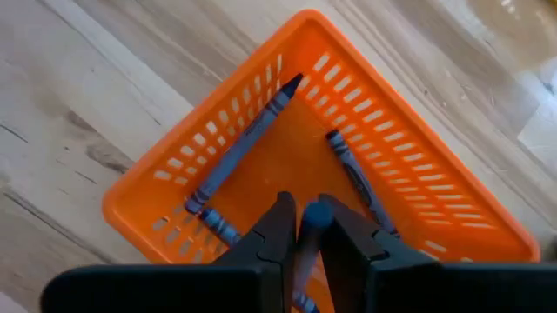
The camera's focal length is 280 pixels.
> from the fingertips, is the longest @ (244, 143) under 10 centimetres away
Answer in JSON.
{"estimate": true}
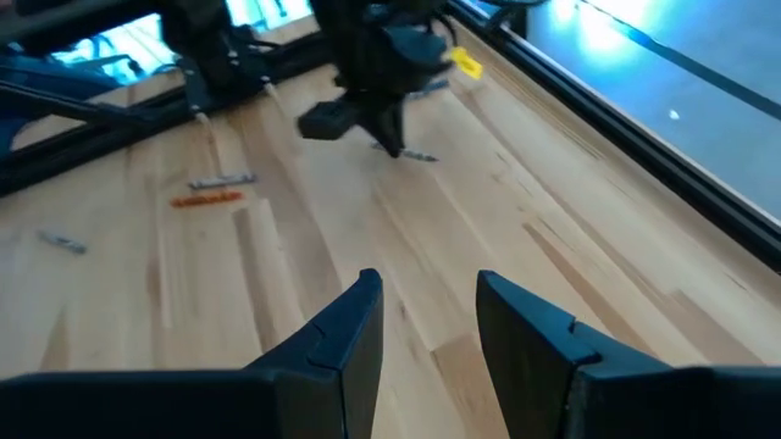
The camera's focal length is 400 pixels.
> from the fingertips, is the crayon @ (419, 155) under 20 centimetres away
Answer in JSON.
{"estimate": false}
